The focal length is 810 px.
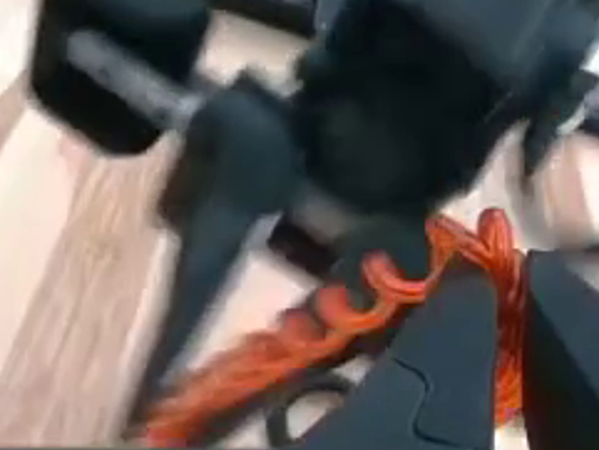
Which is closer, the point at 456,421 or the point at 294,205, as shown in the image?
the point at 456,421

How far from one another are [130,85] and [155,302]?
20.9 cm

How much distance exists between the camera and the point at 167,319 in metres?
0.190

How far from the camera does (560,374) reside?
76mm

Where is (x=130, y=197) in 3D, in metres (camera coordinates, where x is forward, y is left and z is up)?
(0.458, 0.088, 0.016)

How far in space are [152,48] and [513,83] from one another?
95 millimetres

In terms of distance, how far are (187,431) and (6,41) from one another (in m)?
0.390

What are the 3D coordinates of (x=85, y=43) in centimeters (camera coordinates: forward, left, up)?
(23.1, 5.7, 5.0)

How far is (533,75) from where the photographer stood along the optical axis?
0.188m

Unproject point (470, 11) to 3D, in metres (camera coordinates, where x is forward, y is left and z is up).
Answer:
(0.181, -0.040, 0.049)

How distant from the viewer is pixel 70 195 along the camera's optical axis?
44.6 cm

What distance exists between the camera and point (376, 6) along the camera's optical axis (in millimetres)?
196

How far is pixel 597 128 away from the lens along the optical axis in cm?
65.8

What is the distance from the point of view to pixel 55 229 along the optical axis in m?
0.429

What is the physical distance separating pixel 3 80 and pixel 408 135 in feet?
1.135

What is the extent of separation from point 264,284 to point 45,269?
0.109 meters

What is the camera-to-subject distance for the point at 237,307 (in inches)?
17.25

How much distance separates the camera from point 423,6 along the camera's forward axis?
184 mm

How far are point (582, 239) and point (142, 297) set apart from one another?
0.307m
